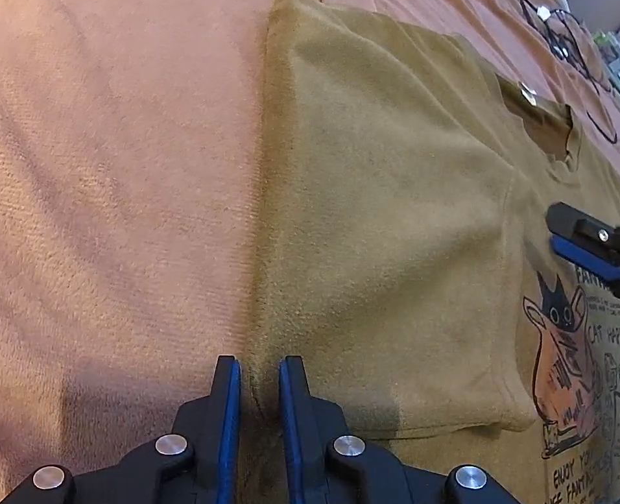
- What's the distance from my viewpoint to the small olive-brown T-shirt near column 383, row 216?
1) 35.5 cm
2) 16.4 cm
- 2) 16.4 cm
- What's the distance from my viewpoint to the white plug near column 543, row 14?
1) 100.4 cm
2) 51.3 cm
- 2) 51.3 cm
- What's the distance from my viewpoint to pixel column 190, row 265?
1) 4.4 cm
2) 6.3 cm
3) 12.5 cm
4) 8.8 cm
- 3) 12.5 cm
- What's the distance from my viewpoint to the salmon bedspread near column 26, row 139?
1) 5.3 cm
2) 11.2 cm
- 2) 11.2 cm
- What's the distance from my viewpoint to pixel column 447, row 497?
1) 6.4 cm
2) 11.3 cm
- 1) 6.4 cm
